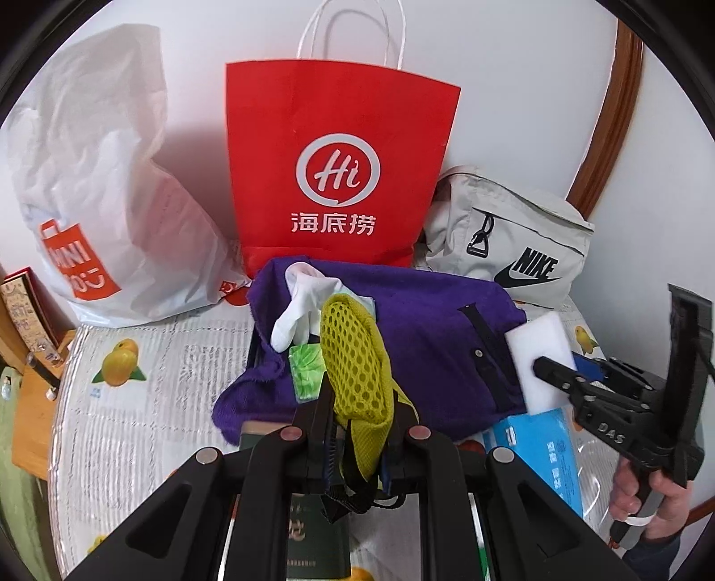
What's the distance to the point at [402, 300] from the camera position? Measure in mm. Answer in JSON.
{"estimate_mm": 362}
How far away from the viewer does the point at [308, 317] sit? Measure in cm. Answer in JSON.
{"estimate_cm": 27}
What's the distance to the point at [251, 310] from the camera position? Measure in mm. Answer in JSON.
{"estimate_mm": 266}
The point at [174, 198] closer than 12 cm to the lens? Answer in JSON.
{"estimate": false}
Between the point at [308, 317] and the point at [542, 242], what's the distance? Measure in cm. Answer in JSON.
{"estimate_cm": 37}
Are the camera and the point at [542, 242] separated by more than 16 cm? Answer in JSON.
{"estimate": true}
